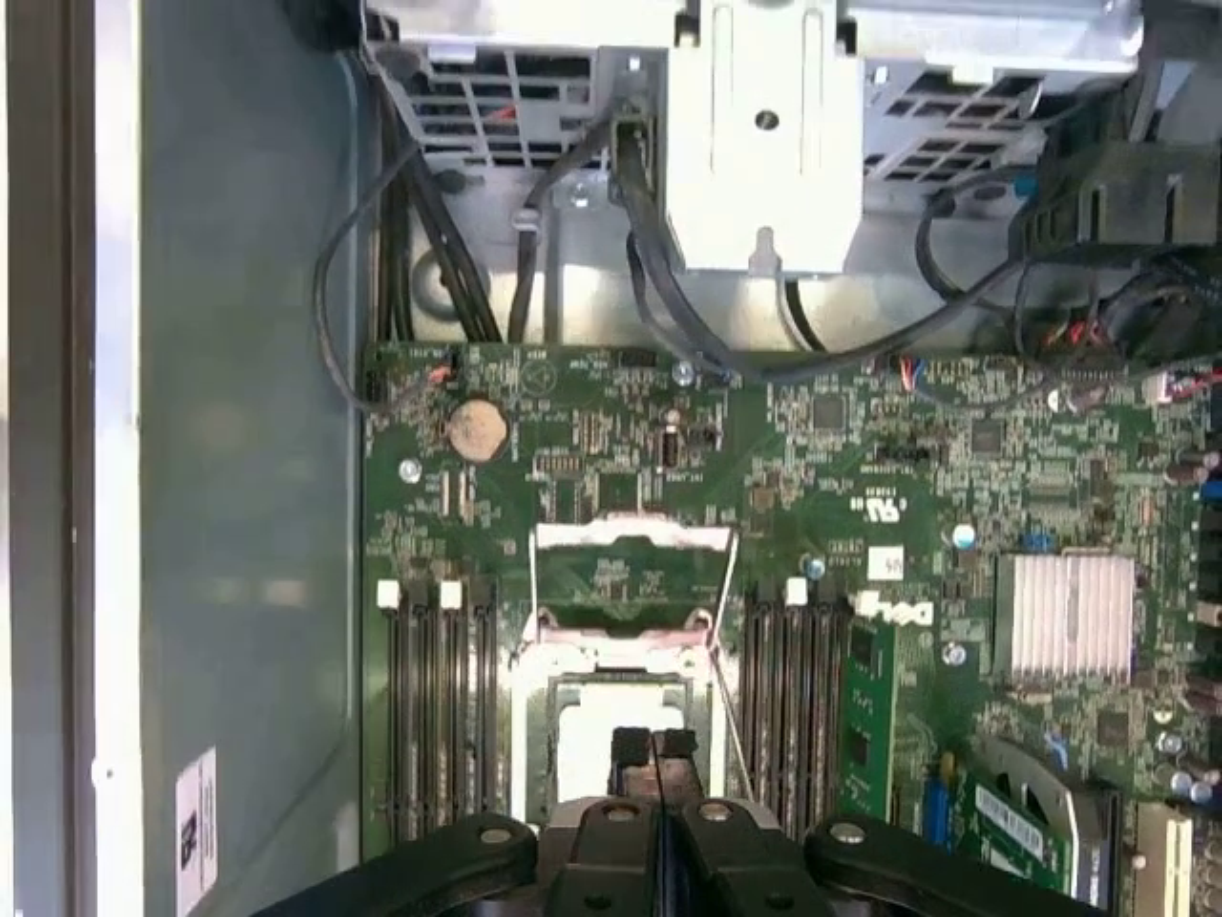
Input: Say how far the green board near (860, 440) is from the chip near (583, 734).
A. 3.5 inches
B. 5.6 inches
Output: B. 5.6 inches
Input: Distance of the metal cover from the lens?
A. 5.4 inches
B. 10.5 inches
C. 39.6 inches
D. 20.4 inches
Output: B. 10.5 inches
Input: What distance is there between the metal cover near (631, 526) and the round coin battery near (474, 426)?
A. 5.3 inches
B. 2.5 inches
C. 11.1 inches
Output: B. 2.5 inches
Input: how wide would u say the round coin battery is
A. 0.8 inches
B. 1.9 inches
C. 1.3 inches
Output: A. 0.8 inches
